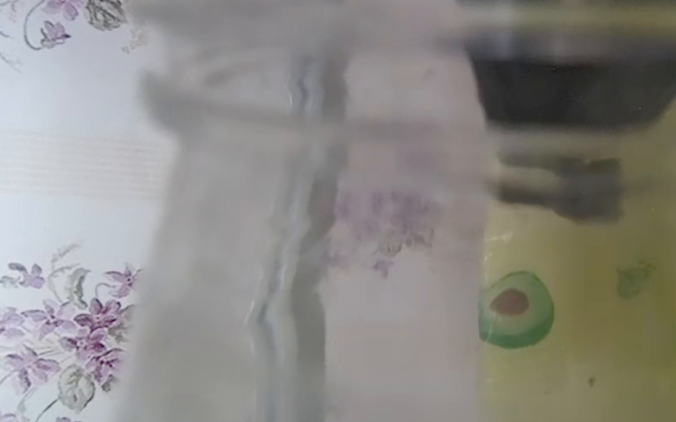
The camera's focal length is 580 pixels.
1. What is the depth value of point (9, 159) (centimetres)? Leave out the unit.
46.0
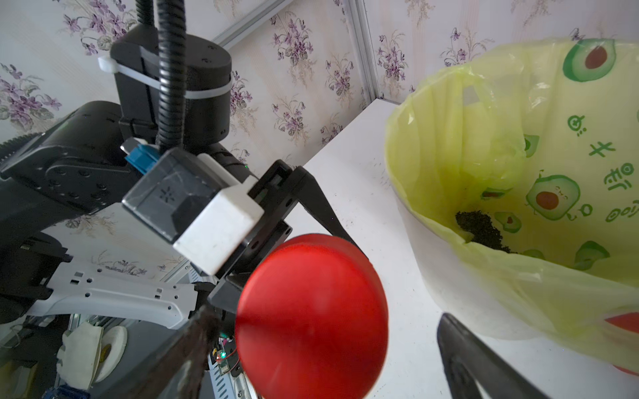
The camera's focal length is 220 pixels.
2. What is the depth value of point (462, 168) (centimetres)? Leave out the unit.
35.9
